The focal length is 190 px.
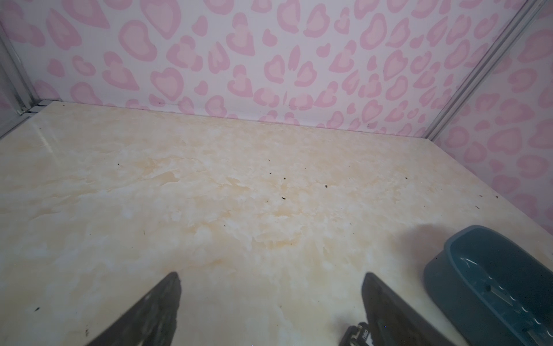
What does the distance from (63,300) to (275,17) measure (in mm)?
557

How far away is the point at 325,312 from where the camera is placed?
0.237 m

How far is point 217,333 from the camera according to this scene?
0.202m

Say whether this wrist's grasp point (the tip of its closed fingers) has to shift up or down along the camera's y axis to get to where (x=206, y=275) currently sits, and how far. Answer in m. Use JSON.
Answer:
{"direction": "down", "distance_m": 0.068}

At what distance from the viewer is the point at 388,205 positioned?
403 millimetres

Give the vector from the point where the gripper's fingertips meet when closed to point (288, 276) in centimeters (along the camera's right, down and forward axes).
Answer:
(2.6, 7.9, 16.4)

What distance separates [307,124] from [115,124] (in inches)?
19.59

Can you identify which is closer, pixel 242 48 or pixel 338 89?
pixel 242 48

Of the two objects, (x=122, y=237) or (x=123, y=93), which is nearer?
(x=122, y=237)

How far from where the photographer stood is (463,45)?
0.559m

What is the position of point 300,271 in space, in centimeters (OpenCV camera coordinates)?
(4.4, 12.8, 26.6)

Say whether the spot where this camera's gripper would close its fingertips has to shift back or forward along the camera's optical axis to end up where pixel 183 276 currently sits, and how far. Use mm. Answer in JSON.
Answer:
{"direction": "forward", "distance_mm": 139}

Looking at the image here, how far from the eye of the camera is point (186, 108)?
20.55 inches

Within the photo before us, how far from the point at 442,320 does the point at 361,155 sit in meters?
0.357

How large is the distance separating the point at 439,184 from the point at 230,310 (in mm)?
578

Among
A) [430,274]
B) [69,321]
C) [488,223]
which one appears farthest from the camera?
[488,223]

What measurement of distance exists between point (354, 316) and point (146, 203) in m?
0.320

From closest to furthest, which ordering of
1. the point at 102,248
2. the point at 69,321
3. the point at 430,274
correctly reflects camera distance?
the point at 69,321, the point at 102,248, the point at 430,274

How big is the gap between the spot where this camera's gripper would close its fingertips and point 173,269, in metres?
0.194

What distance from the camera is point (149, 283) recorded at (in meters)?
0.221

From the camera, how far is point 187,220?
0.943ft

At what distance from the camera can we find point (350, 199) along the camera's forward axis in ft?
1.282

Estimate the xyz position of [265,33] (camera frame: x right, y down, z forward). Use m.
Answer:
(-0.009, -0.304, 0.453)

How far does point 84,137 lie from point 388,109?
2.671 feet

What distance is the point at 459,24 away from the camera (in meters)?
0.521

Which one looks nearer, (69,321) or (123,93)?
(69,321)

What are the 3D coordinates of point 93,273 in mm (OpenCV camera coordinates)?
(-197, 106, 216)
